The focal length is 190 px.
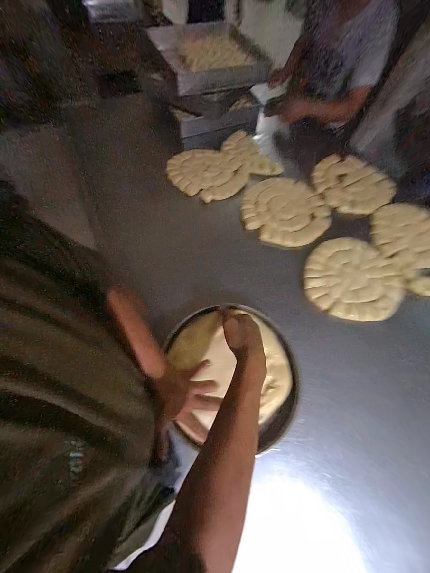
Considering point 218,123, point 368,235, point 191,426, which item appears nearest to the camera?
point 191,426

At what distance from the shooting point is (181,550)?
0.174 meters

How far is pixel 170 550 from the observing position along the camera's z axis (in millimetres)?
175

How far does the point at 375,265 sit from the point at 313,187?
0.351 meters

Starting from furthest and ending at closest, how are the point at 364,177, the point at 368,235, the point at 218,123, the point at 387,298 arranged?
the point at 218,123 → the point at 364,177 → the point at 368,235 → the point at 387,298

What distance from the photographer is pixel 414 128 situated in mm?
710

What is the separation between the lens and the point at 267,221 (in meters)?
0.650

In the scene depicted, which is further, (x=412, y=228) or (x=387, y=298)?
(x=412, y=228)

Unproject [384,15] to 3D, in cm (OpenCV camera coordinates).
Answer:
(58.6, -93.7, 66.2)

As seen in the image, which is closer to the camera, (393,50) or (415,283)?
(415,283)

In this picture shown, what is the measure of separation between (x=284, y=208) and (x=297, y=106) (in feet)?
2.018

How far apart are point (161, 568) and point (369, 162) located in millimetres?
1197

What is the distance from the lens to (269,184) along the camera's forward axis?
0.725 metres

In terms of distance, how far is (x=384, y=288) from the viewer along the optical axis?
56.3 centimetres

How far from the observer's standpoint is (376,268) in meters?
0.590

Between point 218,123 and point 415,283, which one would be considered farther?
point 218,123

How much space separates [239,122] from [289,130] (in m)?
0.279

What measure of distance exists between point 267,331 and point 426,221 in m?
0.732

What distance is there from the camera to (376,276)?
1.901 ft

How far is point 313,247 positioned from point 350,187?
0.342 m

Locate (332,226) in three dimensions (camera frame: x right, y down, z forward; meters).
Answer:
(0.398, -0.205, 0.651)

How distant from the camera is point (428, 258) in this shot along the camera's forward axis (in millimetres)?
615

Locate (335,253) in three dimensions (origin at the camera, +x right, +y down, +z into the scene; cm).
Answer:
(38.2, -10.4, 60.6)
